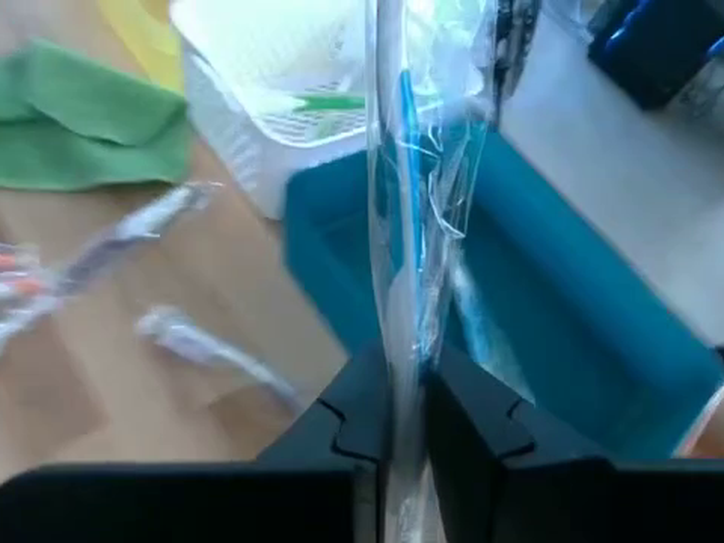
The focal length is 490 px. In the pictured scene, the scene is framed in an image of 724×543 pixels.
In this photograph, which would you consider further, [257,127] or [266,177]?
[266,177]

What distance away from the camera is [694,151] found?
2366 mm

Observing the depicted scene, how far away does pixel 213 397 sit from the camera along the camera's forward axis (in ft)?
0.893

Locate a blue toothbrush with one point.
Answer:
(401, 181)

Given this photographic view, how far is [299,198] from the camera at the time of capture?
0.308 metres

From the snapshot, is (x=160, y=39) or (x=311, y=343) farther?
(x=160, y=39)

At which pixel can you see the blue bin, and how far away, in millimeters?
(534, 340), 352 millimeters

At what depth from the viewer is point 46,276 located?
278 mm

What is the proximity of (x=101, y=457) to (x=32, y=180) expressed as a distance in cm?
18.4

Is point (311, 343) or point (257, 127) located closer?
point (257, 127)

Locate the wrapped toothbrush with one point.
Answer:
(398, 350)

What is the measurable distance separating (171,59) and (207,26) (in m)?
0.035

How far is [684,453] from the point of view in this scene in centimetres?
25.4

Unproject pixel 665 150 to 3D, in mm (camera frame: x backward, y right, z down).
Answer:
(-2295, 1436, -574)

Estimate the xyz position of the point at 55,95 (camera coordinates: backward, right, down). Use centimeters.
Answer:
(-33.5, -21.2, -12.1)

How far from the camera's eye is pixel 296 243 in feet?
0.982

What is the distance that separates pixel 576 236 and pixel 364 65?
0.806 feet

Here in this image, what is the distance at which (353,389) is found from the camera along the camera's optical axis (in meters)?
0.078

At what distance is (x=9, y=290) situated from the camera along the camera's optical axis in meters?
0.265

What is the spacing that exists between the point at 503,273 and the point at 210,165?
0.235 m
